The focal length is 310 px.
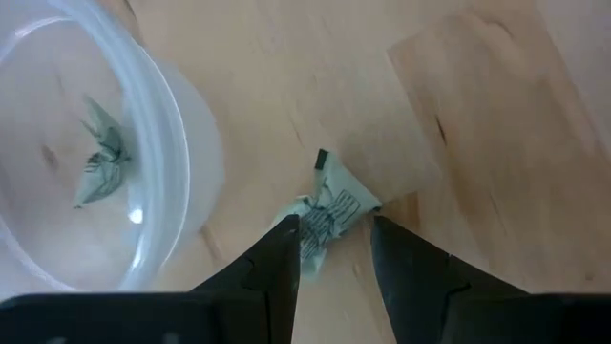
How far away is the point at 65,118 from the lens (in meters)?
0.153

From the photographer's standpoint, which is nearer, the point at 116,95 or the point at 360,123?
the point at 360,123

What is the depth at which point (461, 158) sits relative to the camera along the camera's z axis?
10.1 centimetres

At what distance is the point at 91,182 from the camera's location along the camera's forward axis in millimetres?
129

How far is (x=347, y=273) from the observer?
118 mm

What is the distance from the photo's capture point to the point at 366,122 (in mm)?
109

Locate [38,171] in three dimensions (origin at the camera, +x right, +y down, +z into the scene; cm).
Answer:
(-14.4, -0.2, 16.3)

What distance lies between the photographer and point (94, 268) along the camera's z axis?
159mm

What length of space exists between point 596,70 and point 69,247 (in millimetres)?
233

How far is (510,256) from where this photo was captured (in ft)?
0.328

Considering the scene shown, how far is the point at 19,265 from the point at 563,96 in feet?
0.882

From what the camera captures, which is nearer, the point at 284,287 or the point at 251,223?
the point at 284,287

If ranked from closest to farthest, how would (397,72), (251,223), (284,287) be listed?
(284,287)
(397,72)
(251,223)

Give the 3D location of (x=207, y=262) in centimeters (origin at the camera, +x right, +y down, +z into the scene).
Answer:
(-4.5, 3.9, 13.7)

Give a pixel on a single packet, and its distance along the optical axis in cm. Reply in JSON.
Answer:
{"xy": [326, 212], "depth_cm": 11.0}

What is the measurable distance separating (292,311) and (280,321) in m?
0.019

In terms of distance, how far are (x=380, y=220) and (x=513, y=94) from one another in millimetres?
57

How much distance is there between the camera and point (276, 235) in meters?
0.088
